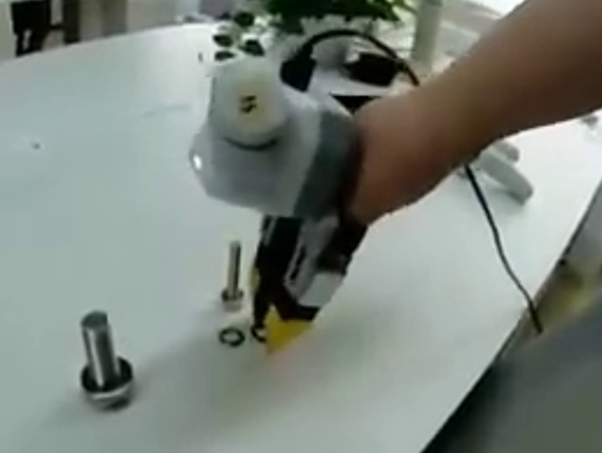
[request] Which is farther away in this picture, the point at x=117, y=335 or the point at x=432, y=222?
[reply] The point at x=432, y=222
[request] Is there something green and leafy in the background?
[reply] Yes, there is.
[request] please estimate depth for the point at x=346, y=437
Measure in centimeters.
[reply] 30.3 centimeters
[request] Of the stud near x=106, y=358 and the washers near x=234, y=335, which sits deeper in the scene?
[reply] The washers
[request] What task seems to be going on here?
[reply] Picking up or placing small rings with a hand-held gripper
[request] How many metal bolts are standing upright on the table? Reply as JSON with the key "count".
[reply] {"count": 2}
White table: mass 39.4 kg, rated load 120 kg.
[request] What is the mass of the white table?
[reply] The white table has a mass of 39.4 kg.
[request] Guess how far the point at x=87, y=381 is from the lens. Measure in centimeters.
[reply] 28.5 centimeters
